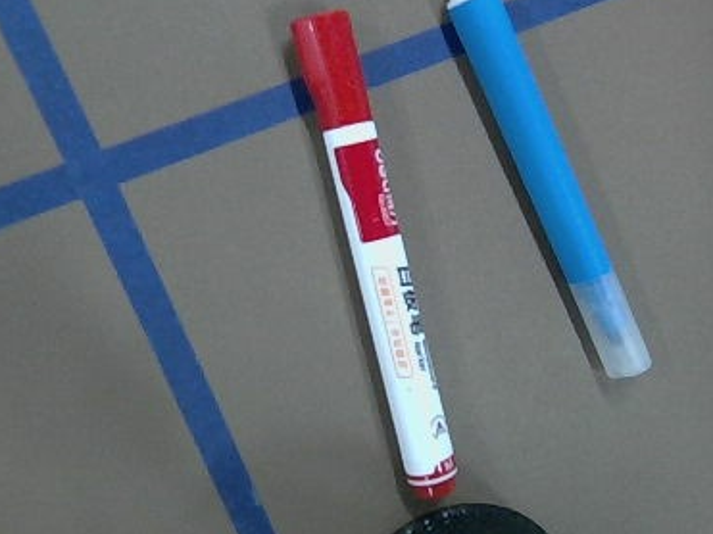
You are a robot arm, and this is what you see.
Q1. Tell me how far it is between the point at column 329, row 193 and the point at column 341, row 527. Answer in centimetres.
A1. 10.1 centimetres

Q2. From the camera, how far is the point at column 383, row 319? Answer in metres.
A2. 0.255 metres

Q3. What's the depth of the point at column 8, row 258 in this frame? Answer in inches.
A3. 9.4 inches

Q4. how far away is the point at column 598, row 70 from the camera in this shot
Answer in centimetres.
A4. 28.1 centimetres

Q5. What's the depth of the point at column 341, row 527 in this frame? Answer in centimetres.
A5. 26.7 centimetres

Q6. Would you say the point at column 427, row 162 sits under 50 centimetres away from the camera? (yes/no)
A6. yes

